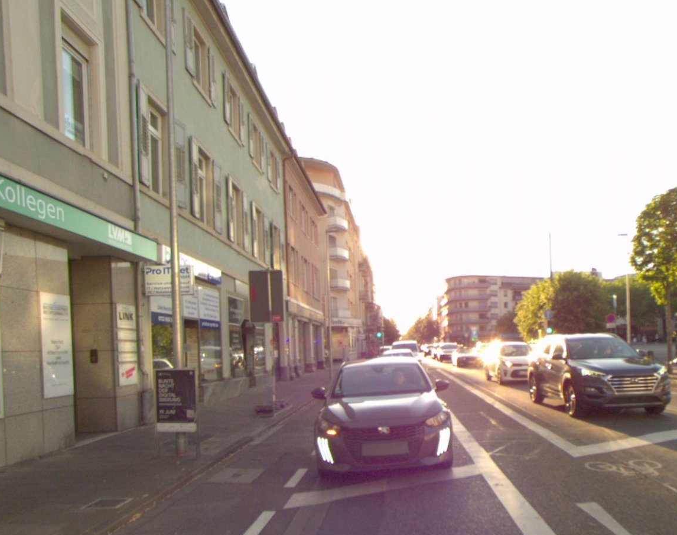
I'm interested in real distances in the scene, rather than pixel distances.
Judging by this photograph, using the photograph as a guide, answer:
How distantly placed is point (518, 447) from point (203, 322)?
981 cm

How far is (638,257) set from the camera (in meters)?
20.0

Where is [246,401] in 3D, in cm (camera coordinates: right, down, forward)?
(-275, 420, 1677)

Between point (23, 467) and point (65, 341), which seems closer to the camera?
point (23, 467)

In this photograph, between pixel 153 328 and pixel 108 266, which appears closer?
pixel 108 266

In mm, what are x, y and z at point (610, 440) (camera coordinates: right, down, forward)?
(4339, 2713, 7720)

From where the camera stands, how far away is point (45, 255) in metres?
8.91

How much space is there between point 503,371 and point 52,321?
13.9 meters

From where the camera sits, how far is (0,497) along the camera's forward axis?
6.55 metres

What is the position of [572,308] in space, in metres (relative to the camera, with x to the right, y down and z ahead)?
(19.04, 3.21, 41.23)

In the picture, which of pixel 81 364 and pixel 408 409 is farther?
pixel 81 364

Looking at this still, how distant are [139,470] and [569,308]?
40.2 meters

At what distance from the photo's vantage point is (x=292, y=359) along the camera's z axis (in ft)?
85.1

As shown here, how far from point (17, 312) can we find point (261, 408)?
7.94m

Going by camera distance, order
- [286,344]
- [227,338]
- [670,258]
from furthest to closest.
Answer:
[286,344] → [670,258] → [227,338]

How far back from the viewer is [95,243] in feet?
30.8

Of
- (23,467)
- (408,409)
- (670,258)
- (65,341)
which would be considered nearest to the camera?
(408,409)

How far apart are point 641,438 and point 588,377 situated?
6.76 ft

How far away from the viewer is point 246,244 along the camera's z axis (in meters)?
19.7

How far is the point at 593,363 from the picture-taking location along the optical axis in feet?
34.2

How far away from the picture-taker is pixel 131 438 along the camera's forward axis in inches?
405

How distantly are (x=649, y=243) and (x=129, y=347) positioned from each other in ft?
60.7

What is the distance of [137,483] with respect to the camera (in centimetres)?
686
